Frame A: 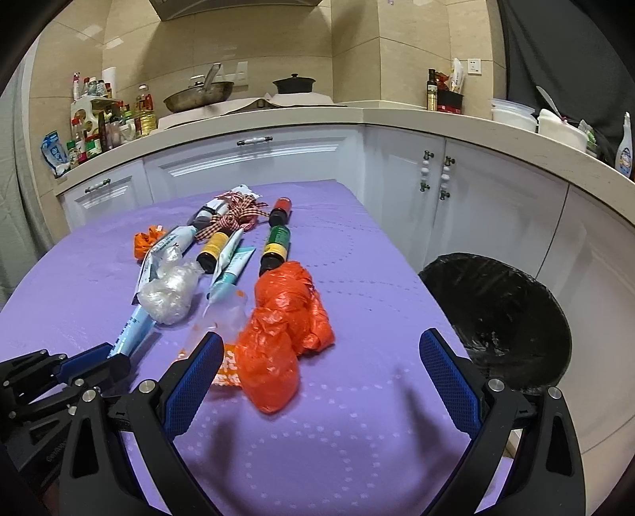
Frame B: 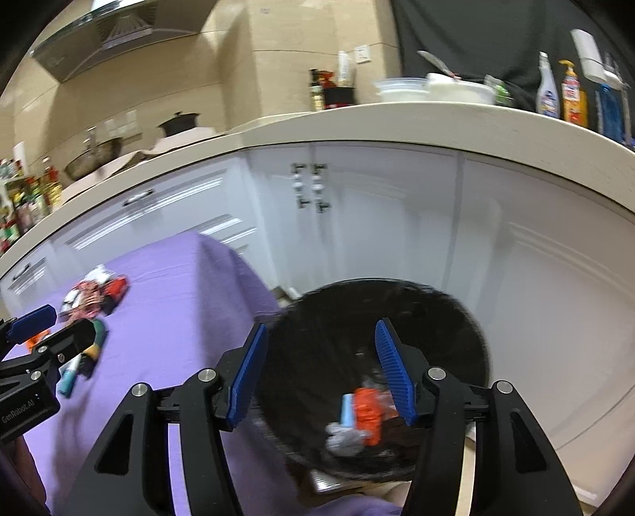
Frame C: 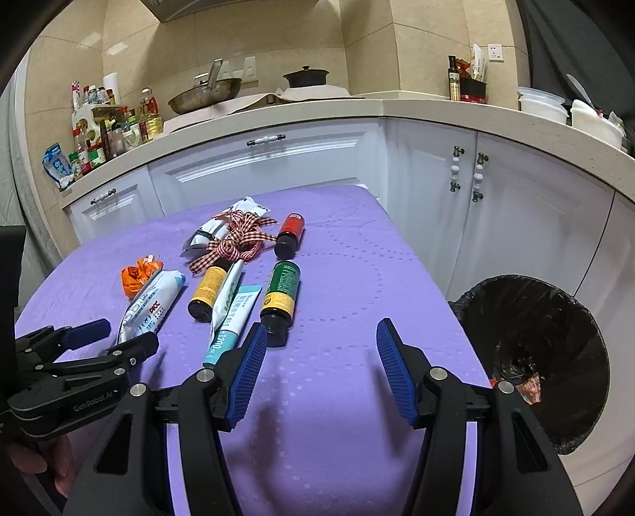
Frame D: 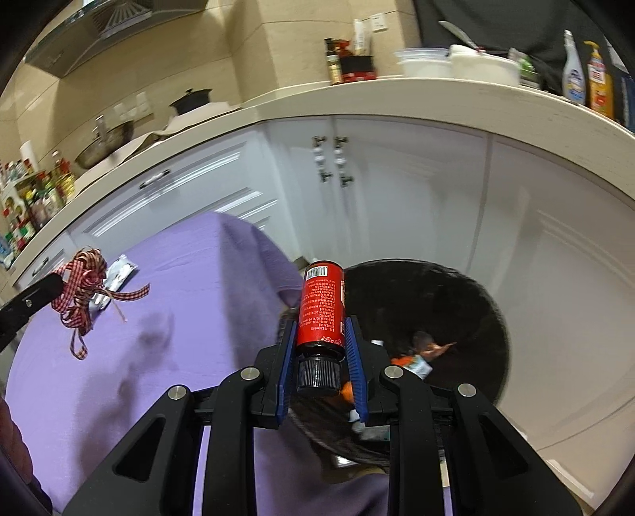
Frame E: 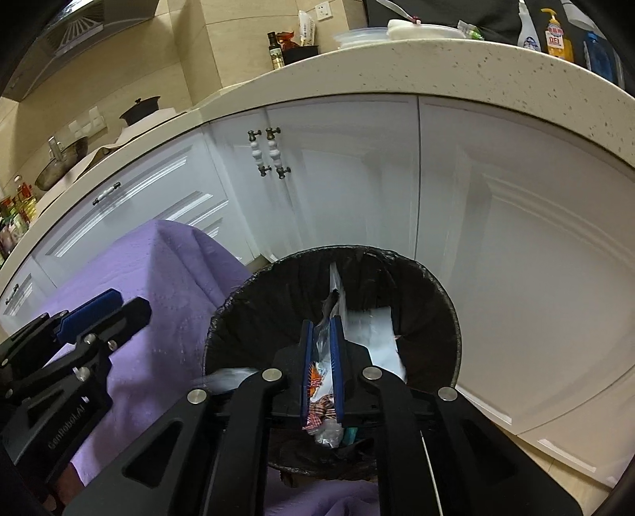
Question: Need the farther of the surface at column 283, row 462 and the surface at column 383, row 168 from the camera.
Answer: The surface at column 383, row 168

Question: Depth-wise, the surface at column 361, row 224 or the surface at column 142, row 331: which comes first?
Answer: The surface at column 142, row 331

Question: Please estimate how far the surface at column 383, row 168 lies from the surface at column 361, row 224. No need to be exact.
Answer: 132 mm

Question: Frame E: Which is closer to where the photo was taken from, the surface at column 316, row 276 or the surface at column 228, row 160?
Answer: The surface at column 316, row 276

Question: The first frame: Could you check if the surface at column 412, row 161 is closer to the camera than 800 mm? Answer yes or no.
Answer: Yes

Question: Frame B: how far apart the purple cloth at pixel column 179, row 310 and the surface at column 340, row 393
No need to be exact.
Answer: 268 mm

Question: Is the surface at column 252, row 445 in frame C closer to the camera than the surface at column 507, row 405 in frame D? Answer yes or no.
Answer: Yes

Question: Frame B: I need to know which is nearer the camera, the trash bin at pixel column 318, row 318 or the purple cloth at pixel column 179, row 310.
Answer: The purple cloth

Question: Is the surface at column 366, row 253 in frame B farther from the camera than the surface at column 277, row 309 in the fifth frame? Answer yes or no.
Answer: Yes

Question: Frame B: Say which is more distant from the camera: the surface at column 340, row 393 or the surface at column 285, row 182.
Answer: The surface at column 285, row 182

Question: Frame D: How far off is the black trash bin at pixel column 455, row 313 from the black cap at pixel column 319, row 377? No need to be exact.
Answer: 285 mm

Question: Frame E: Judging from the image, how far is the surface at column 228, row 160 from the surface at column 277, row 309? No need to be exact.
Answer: 628 mm

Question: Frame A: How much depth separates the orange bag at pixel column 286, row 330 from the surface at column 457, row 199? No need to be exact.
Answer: 398 mm

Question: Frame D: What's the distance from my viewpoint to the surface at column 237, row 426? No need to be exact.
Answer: 52 mm

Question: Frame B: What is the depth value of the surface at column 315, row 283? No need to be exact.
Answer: 782 mm

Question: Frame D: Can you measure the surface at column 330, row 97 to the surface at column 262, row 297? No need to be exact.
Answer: 385 mm

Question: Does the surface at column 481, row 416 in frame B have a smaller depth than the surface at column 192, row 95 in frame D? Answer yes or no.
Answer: Yes

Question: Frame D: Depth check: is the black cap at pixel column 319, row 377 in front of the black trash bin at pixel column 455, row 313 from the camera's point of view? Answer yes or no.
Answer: Yes

